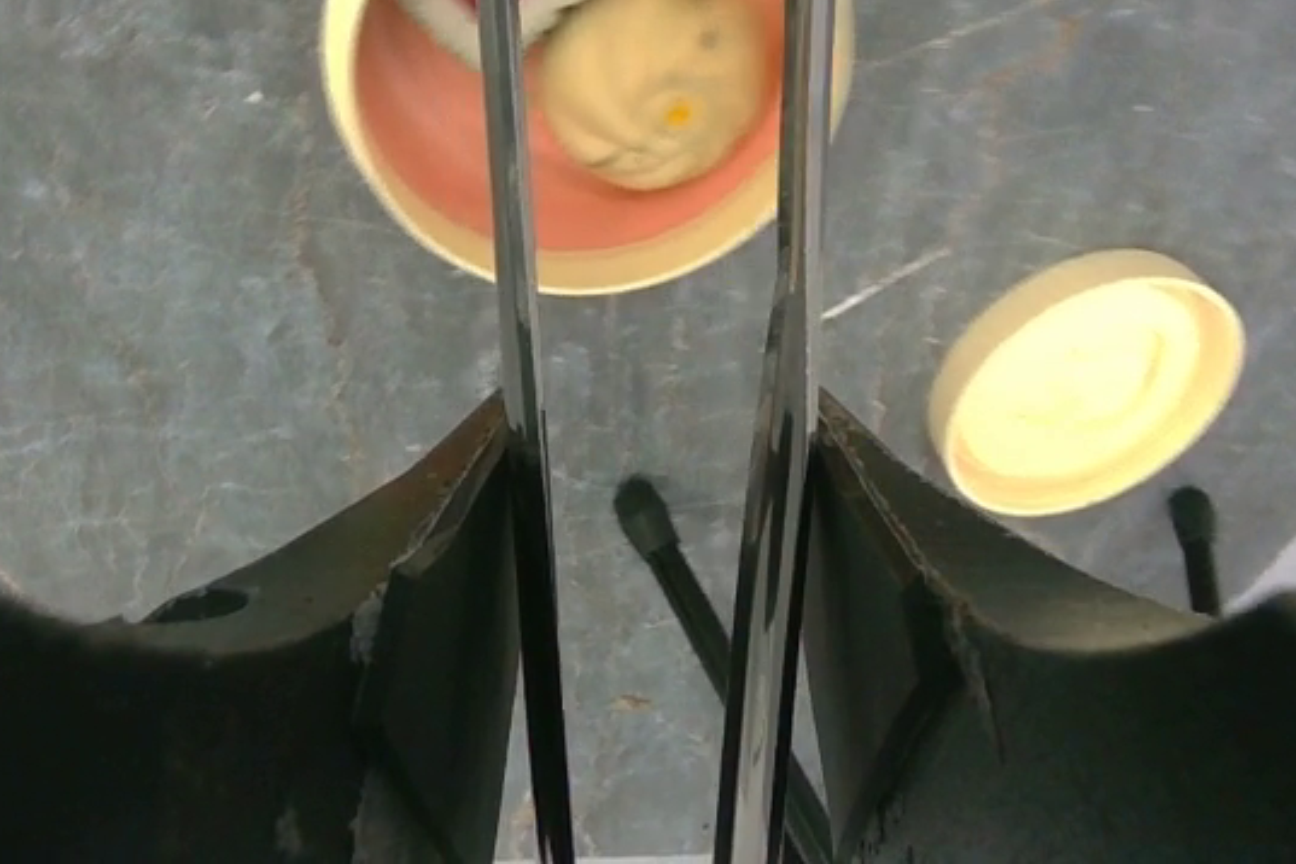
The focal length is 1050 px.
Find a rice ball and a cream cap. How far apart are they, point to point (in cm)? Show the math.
Rice ball: at (643, 80), depth: about 24.6 cm
Cream cap: at (1084, 382), depth: about 39.5 cm
Difference across the image: about 18.4 cm
Depth difference = 39.5 - 24.6 = 14.9 cm
Distance = sqrt(difference across the image^2 + depth difference^2) = sqrt(18.4^2 + 14.9^2) = 23.7 cm
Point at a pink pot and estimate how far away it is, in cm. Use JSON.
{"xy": [428, 153], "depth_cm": 25.6}
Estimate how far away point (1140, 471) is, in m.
0.418
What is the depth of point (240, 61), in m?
0.259
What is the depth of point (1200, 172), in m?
0.354
